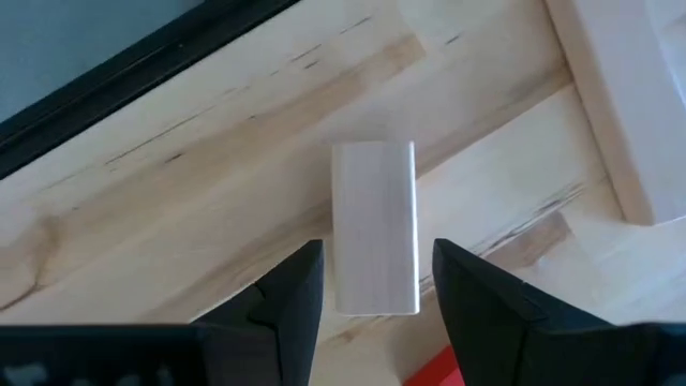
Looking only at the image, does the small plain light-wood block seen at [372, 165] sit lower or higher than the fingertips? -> higher
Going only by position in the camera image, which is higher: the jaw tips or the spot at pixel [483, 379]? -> the jaw tips
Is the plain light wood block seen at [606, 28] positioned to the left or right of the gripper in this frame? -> right
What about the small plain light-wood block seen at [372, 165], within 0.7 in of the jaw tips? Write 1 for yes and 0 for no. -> 0
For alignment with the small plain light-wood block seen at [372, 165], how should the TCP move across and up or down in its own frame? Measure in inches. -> left 0.1, then up 0.9
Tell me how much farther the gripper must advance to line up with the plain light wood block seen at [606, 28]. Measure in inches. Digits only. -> 2.3
